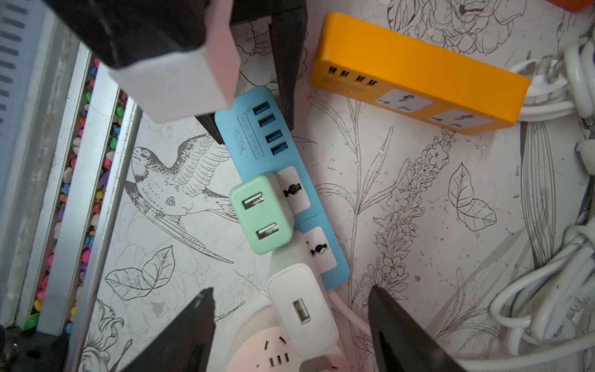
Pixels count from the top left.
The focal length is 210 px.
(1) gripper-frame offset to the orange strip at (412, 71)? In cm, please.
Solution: Right: 8.3 cm, up: 8.7 cm and forward: 10.2 cm
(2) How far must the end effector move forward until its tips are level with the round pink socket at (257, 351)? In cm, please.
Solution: Approx. 3.4 cm
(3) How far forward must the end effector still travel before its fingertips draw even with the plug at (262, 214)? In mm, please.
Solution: Approx. 41 mm
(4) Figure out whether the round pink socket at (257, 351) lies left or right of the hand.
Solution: Left
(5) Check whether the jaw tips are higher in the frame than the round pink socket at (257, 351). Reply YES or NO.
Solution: YES
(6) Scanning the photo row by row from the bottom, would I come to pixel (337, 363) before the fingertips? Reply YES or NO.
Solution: YES
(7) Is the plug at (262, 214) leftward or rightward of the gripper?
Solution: Left
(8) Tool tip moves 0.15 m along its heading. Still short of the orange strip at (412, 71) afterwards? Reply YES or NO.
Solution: NO
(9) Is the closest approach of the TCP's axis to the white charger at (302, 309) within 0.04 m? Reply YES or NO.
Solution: YES
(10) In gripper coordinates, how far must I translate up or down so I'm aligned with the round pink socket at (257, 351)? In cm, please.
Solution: Down: 10.7 cm
